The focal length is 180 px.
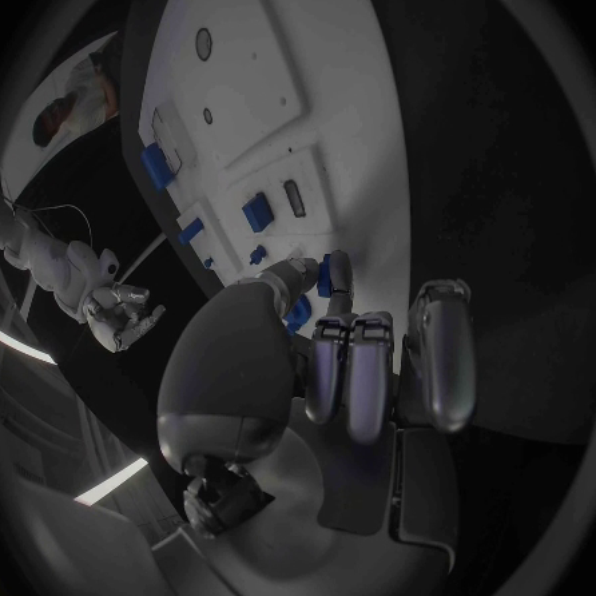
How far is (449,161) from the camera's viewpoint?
2.59 inches

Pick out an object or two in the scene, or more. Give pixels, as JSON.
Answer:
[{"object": "knob", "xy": [325, 277]}]

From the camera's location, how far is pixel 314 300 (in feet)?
0.726

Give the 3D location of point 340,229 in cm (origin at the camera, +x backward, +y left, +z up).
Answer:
(-13.4, -3.2, 4.2)

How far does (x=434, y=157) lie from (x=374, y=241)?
2.43 inches

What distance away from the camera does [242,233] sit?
222 mm

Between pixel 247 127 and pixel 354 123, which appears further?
pixel 247 127

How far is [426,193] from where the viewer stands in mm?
85

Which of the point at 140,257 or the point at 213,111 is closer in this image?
the point at 213,111

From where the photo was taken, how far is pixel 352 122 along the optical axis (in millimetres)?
81

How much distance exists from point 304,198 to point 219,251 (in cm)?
20.0

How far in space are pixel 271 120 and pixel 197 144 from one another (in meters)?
0.129

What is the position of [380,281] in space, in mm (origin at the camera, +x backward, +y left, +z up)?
(-141, -67, 11)

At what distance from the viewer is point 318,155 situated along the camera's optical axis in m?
0.103

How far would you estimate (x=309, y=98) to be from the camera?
0.083 m

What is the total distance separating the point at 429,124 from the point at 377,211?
5.4 centimetres

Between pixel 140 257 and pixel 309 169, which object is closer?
pixel 309 169

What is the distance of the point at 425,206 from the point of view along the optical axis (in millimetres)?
90
